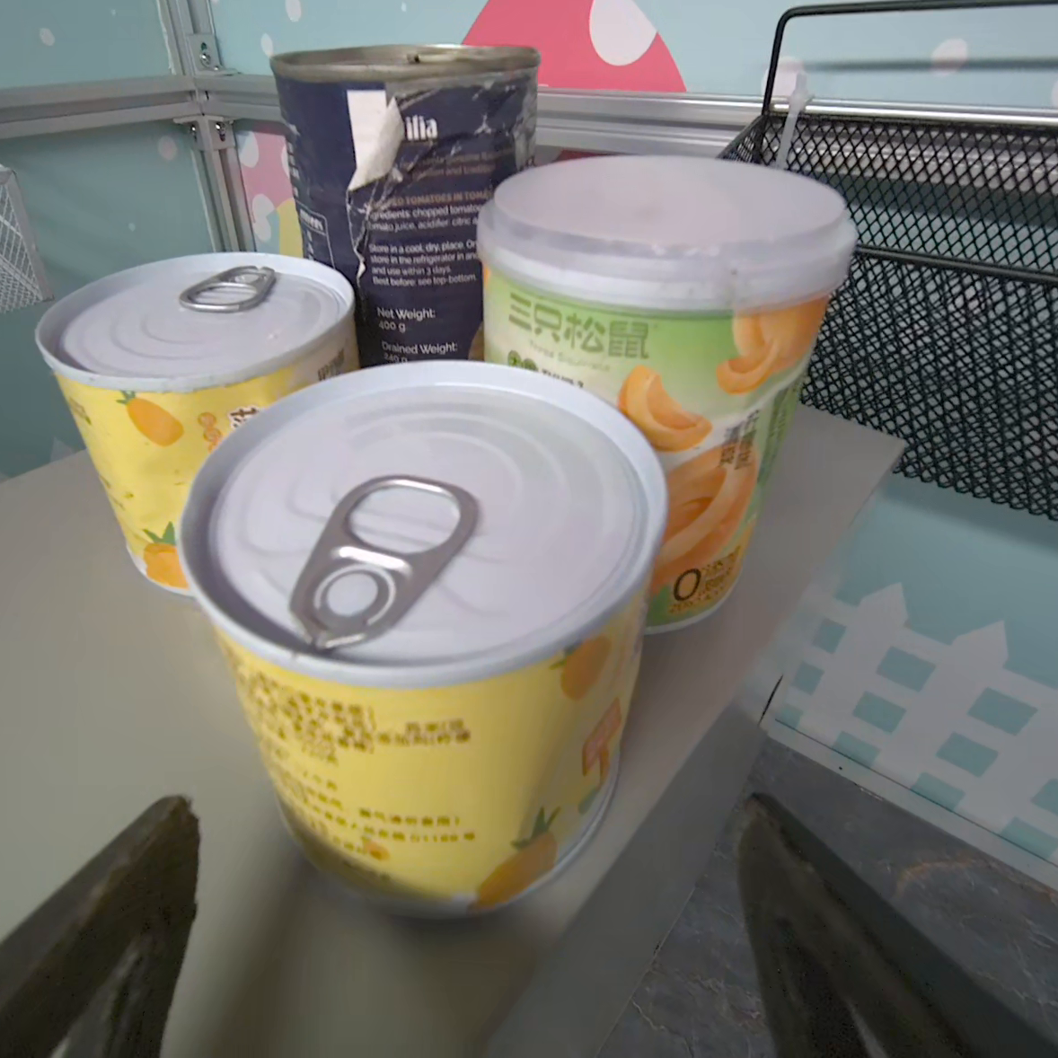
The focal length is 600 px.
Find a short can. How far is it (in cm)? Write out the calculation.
Location: (178, 345)
Edge pixels: (92, 457), (354, 342)
Apparent span = √((354 - 92)² + (457 - 342)²) = 286 px
Actual span ≈ 6.6 cm
Distance = focal length · actual span / apparent span = 600 · 6.6 / 286 = 13.8 cm
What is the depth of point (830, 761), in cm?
51.7
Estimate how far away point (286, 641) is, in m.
0.074
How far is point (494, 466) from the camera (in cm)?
10.2
